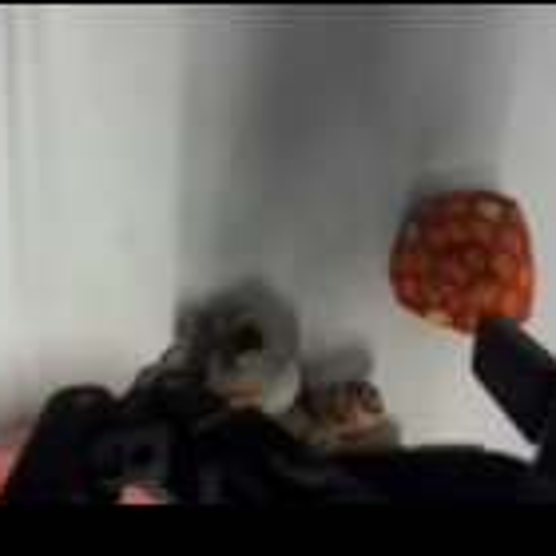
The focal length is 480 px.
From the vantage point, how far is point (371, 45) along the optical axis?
0.24 metres

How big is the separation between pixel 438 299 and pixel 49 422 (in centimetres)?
18.5

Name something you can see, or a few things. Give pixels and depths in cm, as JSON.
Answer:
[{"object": "ball", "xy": [462, 260], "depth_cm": 22.1}, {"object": "brown plush", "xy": [244, 351], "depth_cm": 22.8}]

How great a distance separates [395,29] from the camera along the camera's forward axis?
236 mm

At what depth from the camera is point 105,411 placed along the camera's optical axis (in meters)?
0.10

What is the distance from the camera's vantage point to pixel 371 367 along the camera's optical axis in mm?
282

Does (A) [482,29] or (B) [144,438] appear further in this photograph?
(A) [482,29]

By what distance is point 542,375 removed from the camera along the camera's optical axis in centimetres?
11.7

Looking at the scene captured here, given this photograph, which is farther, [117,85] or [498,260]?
[117,85]

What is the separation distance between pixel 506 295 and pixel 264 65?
160 mm

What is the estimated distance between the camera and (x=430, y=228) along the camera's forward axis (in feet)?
0.76

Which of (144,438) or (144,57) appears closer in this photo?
(144,438)

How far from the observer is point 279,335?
0.28 metres

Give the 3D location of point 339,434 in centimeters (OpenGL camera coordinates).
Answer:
(3.1, -8.0, -25.0)

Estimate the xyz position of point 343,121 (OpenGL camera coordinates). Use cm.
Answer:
(3.4, 8.1, -24.6)

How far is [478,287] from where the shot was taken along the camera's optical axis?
218mm

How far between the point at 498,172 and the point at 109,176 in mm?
206
